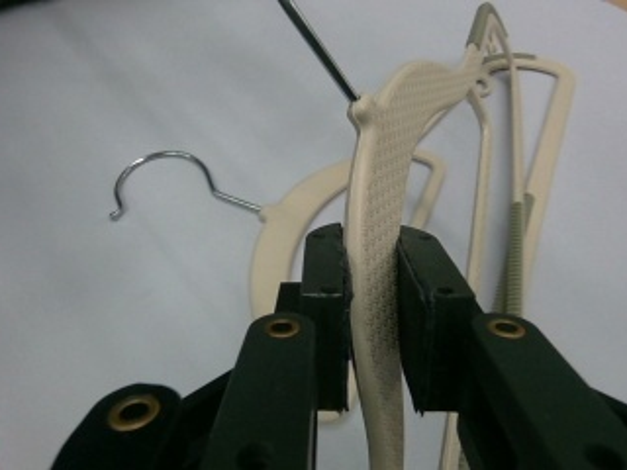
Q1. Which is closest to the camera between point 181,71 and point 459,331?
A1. point 459,331

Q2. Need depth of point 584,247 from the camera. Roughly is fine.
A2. approximately 209 millimeters

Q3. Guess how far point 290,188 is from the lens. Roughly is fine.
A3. approximately 223 millimeters

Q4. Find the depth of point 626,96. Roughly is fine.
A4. approximately 278 millimeters

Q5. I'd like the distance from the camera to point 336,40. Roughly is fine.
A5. approximately 300 millimeters

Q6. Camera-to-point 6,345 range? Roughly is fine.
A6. approximately 172 millimeters

